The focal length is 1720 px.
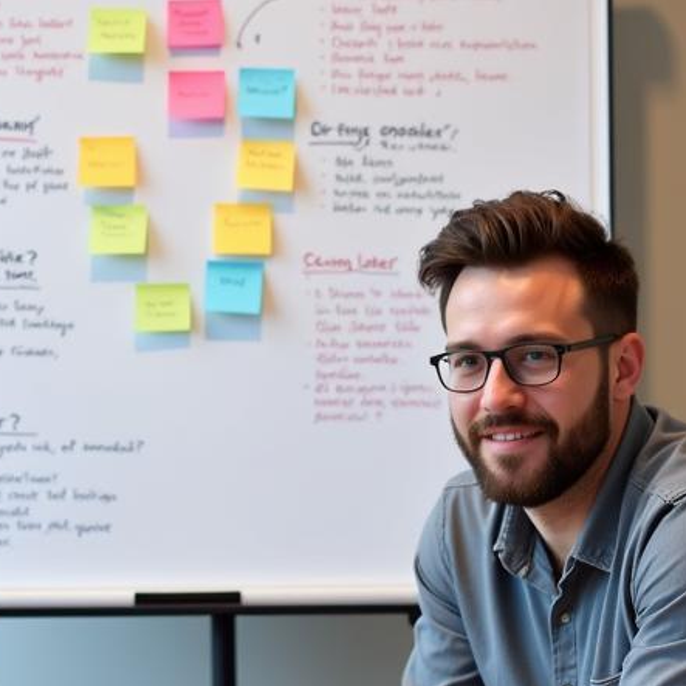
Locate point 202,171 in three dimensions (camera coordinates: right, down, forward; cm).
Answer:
(-26, -32, 324)

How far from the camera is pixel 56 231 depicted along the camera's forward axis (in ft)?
10.6

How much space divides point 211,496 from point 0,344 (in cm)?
49

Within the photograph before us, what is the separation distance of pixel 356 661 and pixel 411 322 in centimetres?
74

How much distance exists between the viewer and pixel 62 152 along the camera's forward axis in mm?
3239

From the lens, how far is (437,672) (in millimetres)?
2361

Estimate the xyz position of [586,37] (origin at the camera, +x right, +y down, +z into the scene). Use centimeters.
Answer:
(45, -56, 331)

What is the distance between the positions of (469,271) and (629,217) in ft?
4.27

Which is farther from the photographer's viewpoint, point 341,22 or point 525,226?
point 341,22

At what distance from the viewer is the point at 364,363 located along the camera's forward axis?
3.24 m

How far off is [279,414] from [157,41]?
0.73 meters

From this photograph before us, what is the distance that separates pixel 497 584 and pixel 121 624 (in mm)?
1409

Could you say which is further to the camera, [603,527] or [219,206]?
[219,206]

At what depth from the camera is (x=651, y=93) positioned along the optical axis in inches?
142

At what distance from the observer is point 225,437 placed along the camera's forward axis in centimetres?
321

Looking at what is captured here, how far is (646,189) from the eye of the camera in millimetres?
3594

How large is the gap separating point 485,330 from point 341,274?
3.18 ft

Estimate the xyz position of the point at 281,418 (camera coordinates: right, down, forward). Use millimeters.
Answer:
(-115, 141, 3215)

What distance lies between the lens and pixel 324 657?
349 cm

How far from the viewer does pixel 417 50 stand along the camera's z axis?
3.30m

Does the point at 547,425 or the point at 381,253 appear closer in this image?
the point at 547,425
